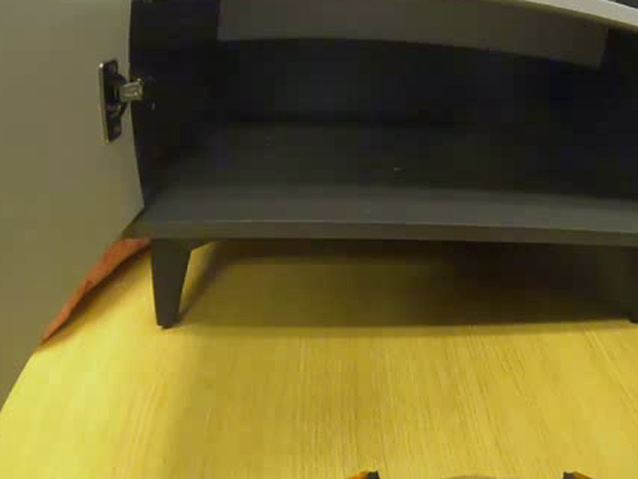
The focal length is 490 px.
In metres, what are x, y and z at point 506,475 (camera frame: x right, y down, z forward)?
(0.115, 0.179, 0.262)

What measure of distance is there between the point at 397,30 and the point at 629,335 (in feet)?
1.537

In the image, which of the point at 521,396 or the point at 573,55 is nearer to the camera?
the point at 521,396

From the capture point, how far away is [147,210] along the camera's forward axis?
35.6 cm

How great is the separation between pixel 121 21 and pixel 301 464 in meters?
0.355

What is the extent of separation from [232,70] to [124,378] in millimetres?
411

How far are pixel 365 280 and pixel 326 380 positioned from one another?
142 millimetres

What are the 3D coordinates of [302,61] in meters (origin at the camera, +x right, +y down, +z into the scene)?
(-0.034, -0.244, 0.551)

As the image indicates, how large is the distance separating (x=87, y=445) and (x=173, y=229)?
19.9cm

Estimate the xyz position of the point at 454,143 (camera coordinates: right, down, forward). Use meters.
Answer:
(0.139, -0.119, 0.486)

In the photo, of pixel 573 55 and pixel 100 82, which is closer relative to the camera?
pixel 100 82

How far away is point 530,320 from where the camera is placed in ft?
1.318

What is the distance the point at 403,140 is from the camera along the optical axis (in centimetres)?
49.1

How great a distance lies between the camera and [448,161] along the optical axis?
436 millimetres

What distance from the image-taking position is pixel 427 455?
0.939 ft

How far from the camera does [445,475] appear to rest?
0.270 meters

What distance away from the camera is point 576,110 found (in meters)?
0.533

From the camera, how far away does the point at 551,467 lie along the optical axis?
0.854 feet

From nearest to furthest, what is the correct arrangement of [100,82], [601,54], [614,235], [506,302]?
1. [100,82]
2. [614,235]
3. [506,302]
4. [601,54]

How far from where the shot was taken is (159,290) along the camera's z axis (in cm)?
41.2

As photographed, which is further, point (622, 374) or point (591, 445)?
point (622, 374)

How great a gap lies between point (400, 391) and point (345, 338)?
7.8 centimetres

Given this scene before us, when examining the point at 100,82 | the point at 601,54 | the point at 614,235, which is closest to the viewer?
the point at 100,82
